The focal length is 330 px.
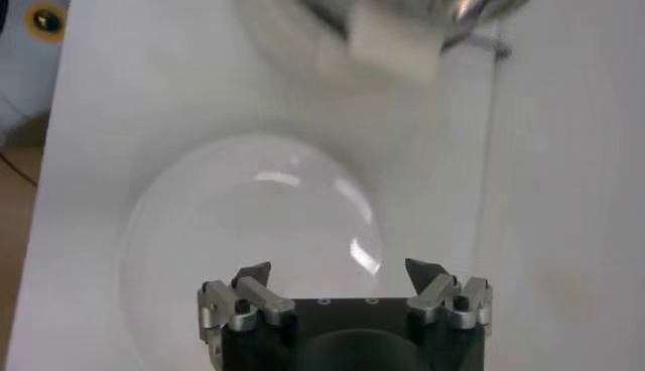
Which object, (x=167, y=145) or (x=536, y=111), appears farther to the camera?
(x=536, y=111)

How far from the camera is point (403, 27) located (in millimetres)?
259

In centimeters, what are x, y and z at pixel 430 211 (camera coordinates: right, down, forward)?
(16.4, 3.0, 51.6)

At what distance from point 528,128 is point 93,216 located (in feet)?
1.955

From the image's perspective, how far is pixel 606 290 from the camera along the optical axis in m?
0.391

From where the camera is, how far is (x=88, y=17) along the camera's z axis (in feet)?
1.138

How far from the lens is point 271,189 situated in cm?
41.4

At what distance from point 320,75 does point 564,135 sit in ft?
1.144

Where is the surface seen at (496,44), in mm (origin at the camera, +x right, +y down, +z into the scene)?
(290, -248, 556)

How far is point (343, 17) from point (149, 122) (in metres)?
0.242

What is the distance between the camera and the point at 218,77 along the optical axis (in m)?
0.396

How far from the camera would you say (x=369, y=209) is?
45.0 cm

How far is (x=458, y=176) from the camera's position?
21.04 inches

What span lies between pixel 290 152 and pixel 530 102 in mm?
386

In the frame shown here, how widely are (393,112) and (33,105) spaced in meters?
0.832

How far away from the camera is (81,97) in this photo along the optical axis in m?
0.345

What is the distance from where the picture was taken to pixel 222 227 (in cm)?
39.5

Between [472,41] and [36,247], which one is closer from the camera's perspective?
[36,247]

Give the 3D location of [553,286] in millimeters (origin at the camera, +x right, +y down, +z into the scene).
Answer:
(309, 129, 444)

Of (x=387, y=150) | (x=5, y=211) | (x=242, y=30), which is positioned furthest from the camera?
(x=5, y=211)

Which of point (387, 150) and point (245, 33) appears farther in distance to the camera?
point (387, 150)

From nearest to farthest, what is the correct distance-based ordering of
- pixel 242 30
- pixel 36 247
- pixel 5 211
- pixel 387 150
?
1. pixel 36 247
2. pixel 242 30
3. pixel 387 150
4. pixel 5 211

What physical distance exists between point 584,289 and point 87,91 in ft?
2.046
